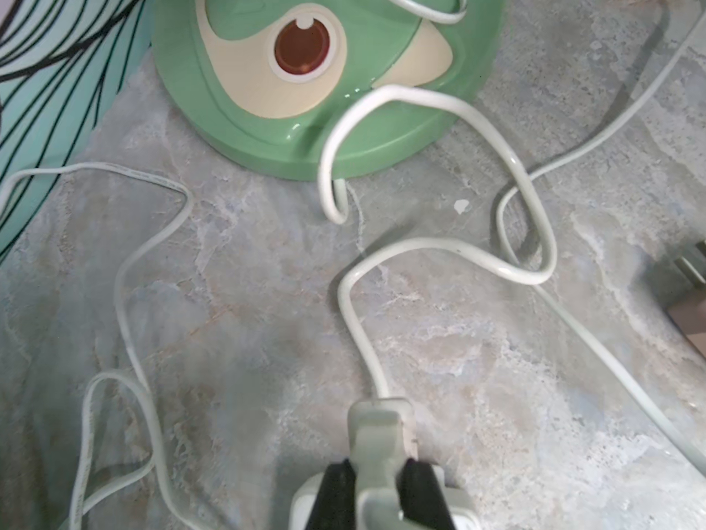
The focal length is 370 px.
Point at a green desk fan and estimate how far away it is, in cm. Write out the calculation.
Position in the image: (298, 18)
Edge pixels: (154, 56), (493, 56)
Apparent size = 493 - 154 = 339 px
Actual size ≈ 20.1 cm
Depth = focal length · actual size / apparent size = 370 · 20.1 / 339 = 21.9 cm
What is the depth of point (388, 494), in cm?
8.1
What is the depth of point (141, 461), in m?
0.196
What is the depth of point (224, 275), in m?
0.215
